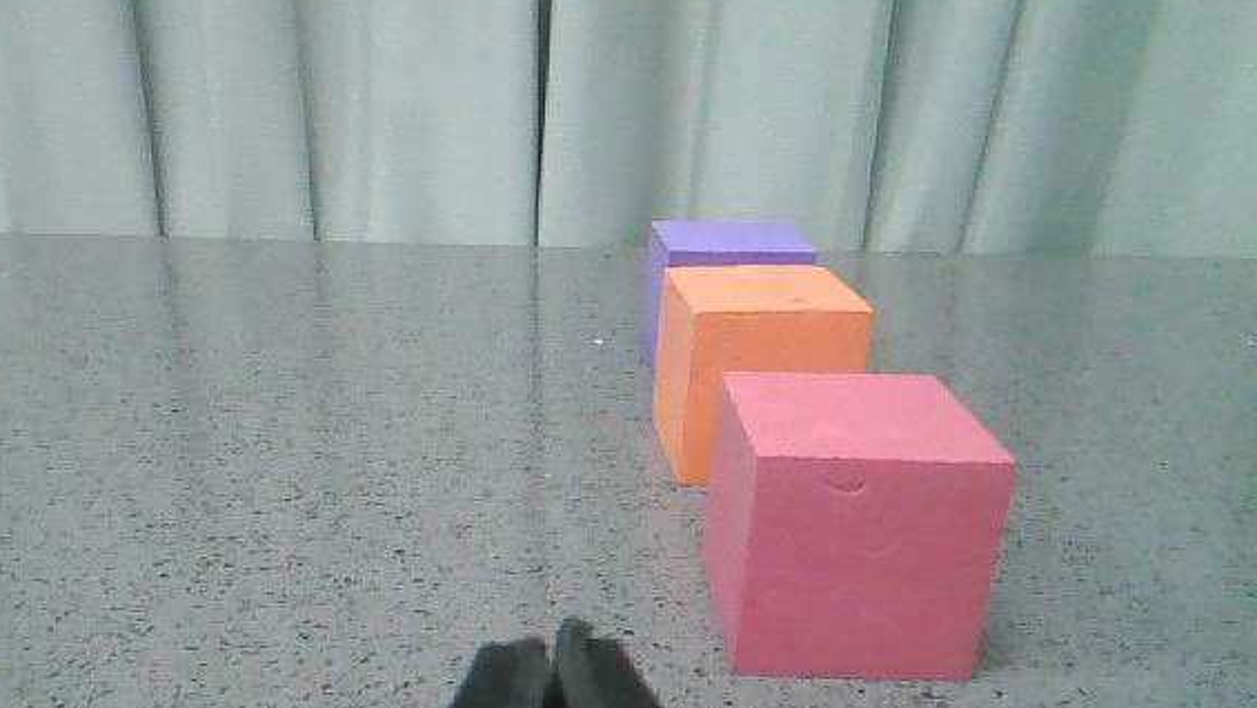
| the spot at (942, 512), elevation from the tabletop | 5 centimeters |
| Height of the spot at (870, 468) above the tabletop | 6 centimeters |
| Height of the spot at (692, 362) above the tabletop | 4 centimeters |
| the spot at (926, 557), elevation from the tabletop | 3 centimeters |
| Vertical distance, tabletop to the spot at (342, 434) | 0 centimeters |
